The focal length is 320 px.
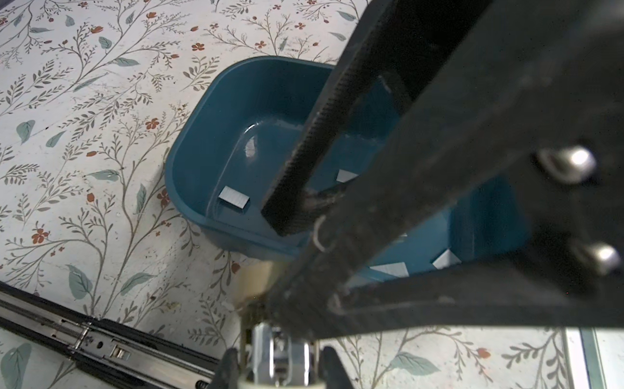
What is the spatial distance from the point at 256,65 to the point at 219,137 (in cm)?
6.9

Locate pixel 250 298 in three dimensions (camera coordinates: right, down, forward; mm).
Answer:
(-16, 25, 83)

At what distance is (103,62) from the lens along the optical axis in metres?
0.370

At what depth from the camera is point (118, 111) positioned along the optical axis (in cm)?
32.9

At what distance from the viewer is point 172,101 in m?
0.342

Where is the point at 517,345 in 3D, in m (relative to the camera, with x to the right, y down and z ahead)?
(0.137, 0.095, 0.240)

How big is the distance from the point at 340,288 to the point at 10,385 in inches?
10.32

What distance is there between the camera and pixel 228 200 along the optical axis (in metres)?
0.271

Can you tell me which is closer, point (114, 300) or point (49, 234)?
point (114, 300)

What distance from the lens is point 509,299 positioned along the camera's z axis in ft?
0.241

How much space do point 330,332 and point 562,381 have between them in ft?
0.755

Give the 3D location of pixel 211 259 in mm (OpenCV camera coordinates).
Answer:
(-81, 48, 254)

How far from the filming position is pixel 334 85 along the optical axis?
0.100m

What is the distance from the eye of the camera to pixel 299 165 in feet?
0.351

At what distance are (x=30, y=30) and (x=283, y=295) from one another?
0.550 meters

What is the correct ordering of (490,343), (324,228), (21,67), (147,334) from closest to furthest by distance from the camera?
(324,228) < (147,334) < (490,343) < (21,67)

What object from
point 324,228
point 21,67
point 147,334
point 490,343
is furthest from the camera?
point 21,67

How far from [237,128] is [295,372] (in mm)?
256

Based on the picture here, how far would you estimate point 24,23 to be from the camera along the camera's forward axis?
0.404m

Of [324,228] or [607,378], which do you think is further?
[607,378]

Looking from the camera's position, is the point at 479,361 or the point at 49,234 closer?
the point at 479,361

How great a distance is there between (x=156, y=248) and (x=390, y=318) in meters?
0.229

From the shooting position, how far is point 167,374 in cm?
18.8
